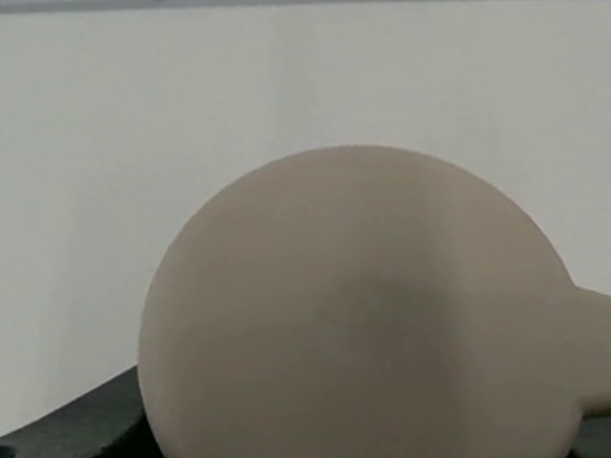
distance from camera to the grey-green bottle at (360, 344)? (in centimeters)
The grey-green bottle at (360, 344) sits about 7.9 centimeters away.
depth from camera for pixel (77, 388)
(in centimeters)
It's roughly 28.6 centimeters from the lens.
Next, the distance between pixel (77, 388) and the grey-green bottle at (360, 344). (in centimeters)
Best guess: 23.1 centimeters.
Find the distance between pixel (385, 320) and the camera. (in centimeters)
Estimated at 8.1 centimeters.
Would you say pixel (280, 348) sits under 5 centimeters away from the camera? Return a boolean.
False
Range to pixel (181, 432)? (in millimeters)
77 millimeters.
